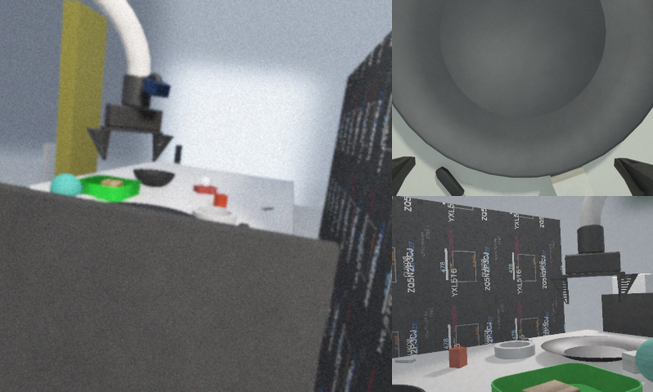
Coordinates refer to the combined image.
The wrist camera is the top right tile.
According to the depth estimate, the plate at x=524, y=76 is 24 cm from the camera.
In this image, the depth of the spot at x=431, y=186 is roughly 28 cm.
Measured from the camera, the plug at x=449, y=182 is 27 cm away.
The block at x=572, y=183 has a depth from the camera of 24 cm.
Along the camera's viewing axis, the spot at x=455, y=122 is 25 cm out.
